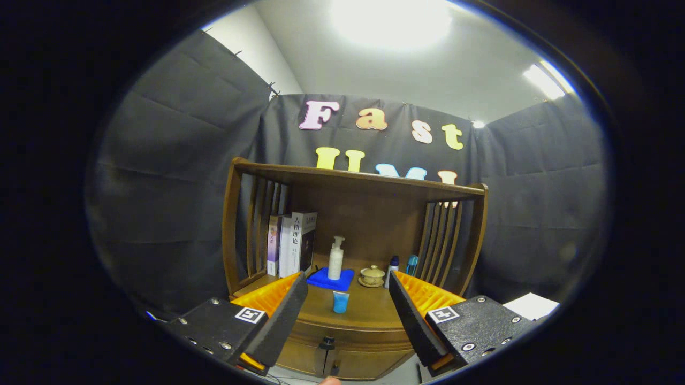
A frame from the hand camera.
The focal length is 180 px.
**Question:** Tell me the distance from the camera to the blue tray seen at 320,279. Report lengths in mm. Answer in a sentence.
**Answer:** The camera is 506 mm from the blue tray seen at 320,279.

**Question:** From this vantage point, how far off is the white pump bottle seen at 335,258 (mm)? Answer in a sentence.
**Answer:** I'd estimate 531 mm.

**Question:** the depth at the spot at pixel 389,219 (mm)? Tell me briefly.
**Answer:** Depth: 628 mm.

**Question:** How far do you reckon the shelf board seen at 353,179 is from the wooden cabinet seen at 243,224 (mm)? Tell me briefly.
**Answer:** Just about 917 mm.

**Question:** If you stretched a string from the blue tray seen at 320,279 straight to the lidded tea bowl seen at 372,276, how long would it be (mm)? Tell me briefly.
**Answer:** Somewhere around 165 mm.

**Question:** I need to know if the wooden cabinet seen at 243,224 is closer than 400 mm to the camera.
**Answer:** no

